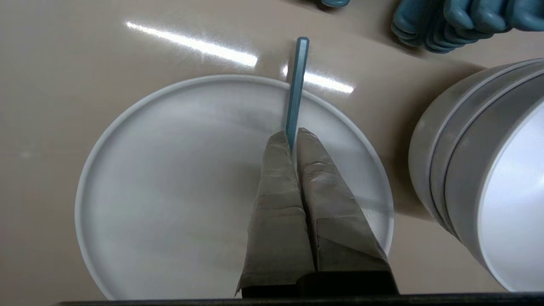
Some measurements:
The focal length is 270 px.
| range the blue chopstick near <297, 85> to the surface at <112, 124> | 4.9 inches. |
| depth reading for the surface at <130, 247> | 8.8 inches. |
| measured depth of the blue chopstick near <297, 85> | 7.0 inches. |
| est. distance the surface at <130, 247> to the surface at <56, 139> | 3.9 inches. |
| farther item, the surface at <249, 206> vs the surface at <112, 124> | The surface at <249, 206>. |
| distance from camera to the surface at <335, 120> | 8.0 inches. |
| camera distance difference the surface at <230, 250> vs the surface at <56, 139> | 2.0 inches. |
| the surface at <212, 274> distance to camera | 9.4 inches. |
